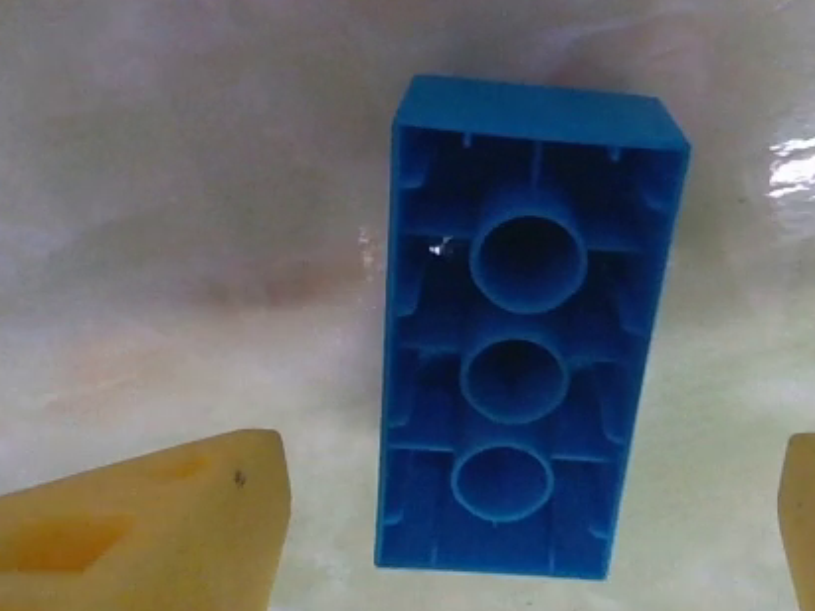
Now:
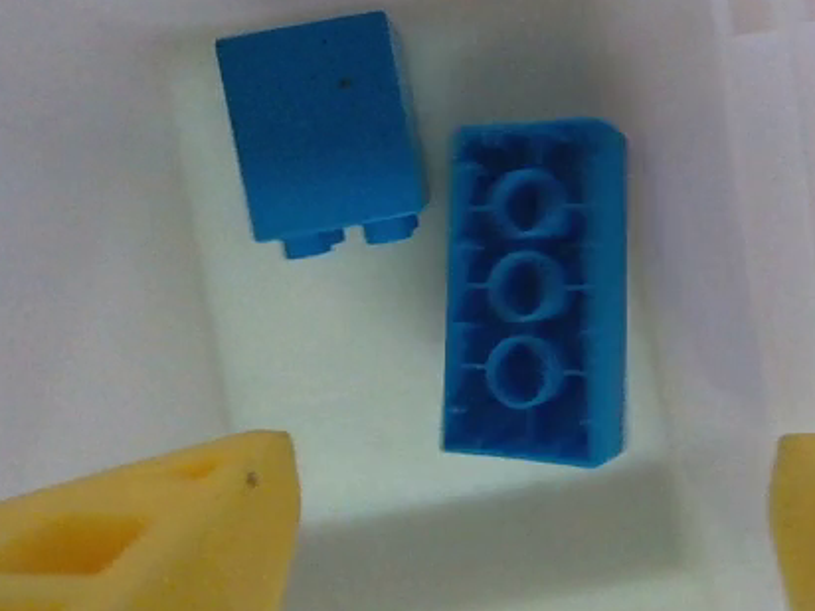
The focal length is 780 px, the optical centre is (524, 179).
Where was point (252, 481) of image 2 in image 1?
on the gripper
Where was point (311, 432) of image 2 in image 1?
out of view
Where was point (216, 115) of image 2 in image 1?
out of view
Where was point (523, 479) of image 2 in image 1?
out of view
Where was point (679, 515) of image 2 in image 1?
out of view
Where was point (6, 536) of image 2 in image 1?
on the gripper
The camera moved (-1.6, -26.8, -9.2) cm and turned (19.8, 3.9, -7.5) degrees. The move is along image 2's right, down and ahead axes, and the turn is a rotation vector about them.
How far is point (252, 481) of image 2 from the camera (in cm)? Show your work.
Same point in image 1: it moves with the camera, so can't triangulate
Estimated depth ≈ 8.0 cm
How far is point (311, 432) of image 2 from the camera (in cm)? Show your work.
Same point in image 1: out of view, so can't triangulate
Estimated depth ≈ 17.7 cm
